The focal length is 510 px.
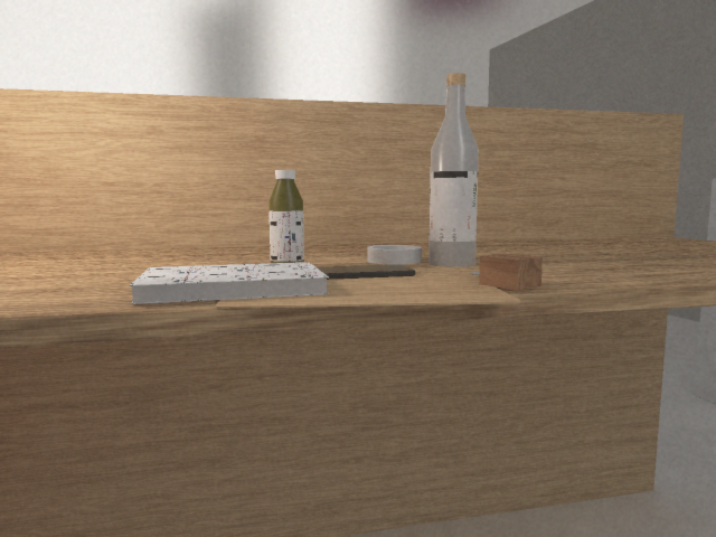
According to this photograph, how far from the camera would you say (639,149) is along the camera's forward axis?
135.6cm

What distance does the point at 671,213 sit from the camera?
1.404 meters

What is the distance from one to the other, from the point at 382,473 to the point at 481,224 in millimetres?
687

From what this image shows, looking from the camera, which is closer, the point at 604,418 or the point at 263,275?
the point at 263,275

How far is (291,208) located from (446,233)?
0.809 feet

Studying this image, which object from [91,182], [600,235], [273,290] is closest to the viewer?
[273,290]

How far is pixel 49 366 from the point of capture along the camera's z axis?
43.87 inches

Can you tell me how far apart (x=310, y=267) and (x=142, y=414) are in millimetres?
756

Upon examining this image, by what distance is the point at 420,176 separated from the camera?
4.058ft

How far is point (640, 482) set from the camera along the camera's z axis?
4.931ft

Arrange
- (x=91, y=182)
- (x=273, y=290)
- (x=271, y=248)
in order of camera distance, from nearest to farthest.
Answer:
(x=273, y=290) → (x=271, y=248) → (x=91, y=182)

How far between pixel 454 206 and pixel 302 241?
0.243m

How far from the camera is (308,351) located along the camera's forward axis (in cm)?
123.5

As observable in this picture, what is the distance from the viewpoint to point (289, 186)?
0.766 m

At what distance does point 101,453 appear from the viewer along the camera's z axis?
3.813 ft

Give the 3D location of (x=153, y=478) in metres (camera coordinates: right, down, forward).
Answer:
(-0.476, 0.489, 1.195)

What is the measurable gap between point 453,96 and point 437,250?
0.791 feet

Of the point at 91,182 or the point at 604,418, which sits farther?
the point at 604,418

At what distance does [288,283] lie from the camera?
0.563m

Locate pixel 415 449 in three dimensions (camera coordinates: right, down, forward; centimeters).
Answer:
(15.0, 46.9, 133.1)

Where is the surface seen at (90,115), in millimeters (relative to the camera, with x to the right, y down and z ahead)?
(-558, -318, 1067)

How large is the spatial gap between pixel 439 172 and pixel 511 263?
10.26 inches
